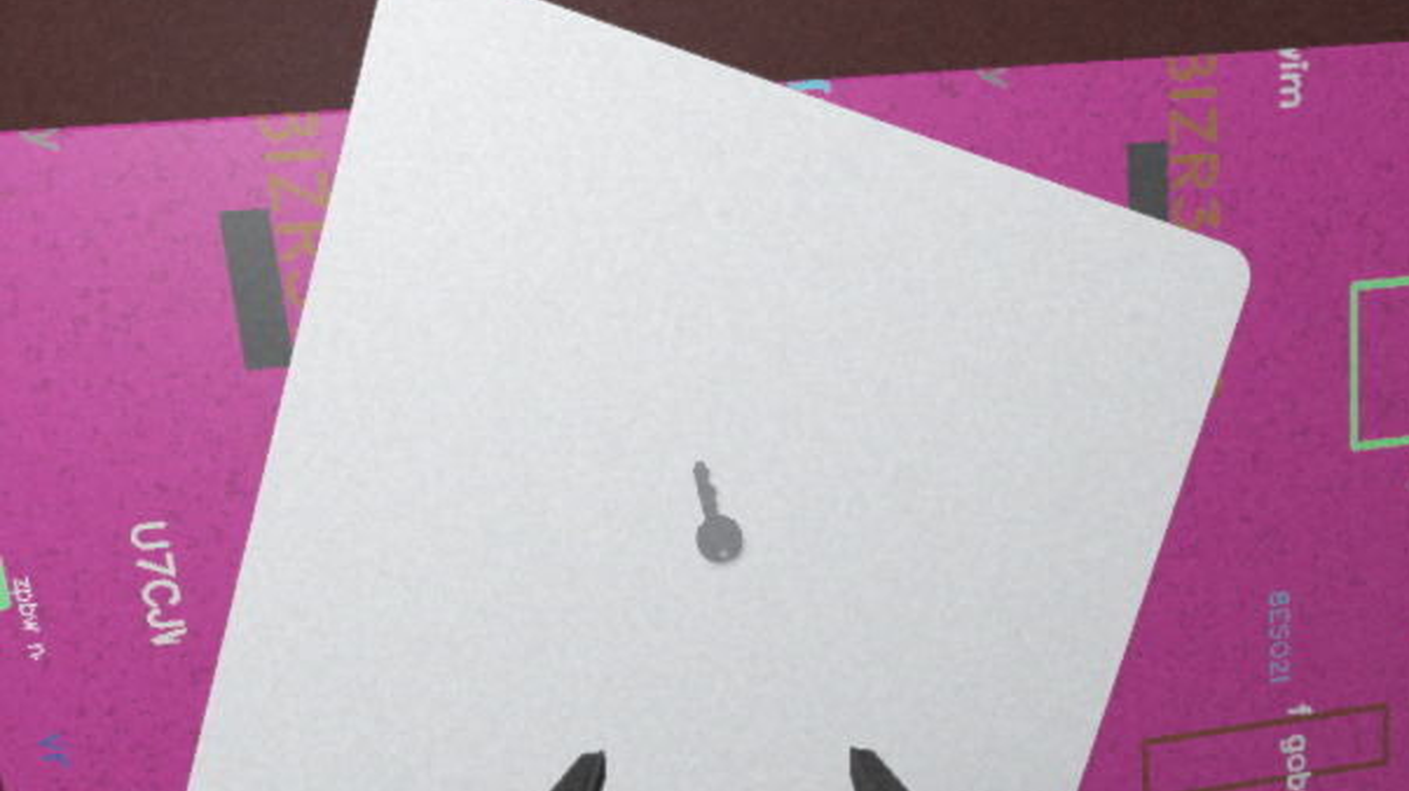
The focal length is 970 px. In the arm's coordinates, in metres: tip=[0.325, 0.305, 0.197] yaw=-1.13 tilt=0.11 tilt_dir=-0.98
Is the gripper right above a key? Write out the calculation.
Key: at (715, 523)
Going straight down, the gripper lands at: (655, 503)
Gap right in the image ≈ 0.027 m
Gap up in the image ≈ -0.009 m
Image right, in the arm's axes = (cos(yaw), sin(yaw)) = (cos(-1.13), sin(-1.13)) = (0.427, -0.904)
Image up, in the arm's axes = (-sin(yaw), cos(yaw)) = (0.904, 0.427)
Move = gap right * image right + gap up * image up = 0.027 * (0.427, -0.904) + (-0.009) * (0.904, 0.427) = (0.003, -0.028) m
Goal = tip + move = (0.325, 0.305) + (0.003, -0.028) = (0.328, 0.277) m
Length of the move = sqrt(0.003^2 + (-0.028)^2) = 0.028 m
Lined up (within 0.02 m)? 0.028 >= 0.02, so no
